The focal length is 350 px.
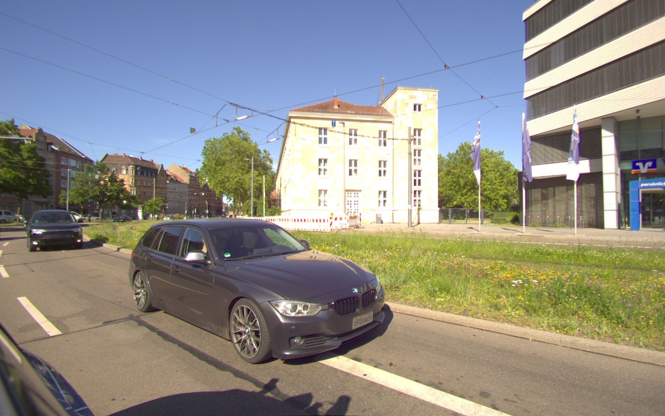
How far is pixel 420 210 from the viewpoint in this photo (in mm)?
39938

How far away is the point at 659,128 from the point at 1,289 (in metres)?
37.2

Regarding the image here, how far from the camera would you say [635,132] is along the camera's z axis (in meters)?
26.5

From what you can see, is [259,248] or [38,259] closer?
[259,248]

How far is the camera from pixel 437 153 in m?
40.6

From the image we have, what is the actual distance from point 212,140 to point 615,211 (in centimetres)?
6002

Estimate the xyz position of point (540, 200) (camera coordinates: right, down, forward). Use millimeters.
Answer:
(21211, -653, 34412)

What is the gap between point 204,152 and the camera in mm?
62207

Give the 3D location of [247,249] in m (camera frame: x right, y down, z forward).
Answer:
(-1.28, 0.66, 5.50)

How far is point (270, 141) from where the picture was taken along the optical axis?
20.0 metres

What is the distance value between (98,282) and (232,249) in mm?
4342

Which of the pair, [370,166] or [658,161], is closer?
[658,161]

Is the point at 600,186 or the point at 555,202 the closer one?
the point at 600,186

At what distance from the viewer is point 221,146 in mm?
61903

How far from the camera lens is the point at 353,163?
40.6 m

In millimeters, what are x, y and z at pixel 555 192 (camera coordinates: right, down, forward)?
(21622, -1359, 32767)

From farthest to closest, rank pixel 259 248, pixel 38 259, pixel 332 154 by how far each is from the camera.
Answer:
pixel 332 154, pixel 38 259, pixel 259 248

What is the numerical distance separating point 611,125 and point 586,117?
165 cm

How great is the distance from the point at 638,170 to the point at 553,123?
6944 millimetres

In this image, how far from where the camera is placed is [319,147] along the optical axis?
39659 millimetres

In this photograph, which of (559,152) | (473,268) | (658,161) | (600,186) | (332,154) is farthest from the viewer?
(332,154)

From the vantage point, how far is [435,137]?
40.6 meters

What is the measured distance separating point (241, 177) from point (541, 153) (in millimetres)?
47577
